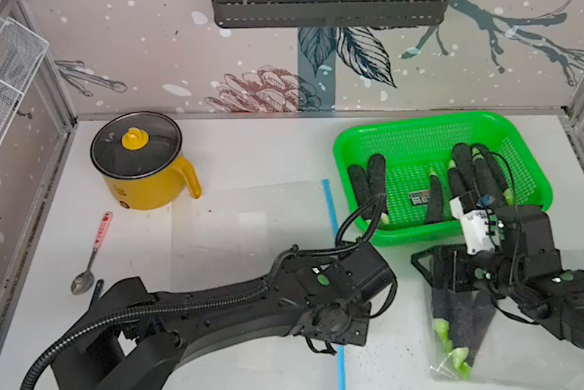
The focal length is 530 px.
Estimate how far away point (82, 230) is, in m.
1.040
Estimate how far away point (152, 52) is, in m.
1.154
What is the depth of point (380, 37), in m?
1.136
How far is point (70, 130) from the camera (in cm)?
126.2
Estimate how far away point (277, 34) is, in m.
1.127
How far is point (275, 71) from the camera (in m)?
1.203
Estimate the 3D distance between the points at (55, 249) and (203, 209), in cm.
29.2
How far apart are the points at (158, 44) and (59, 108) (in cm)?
30.1
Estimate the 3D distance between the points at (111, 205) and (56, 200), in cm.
11.9
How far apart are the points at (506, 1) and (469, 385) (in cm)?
72.6
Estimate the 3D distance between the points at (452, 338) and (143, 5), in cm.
84.5
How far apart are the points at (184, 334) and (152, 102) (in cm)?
86.0
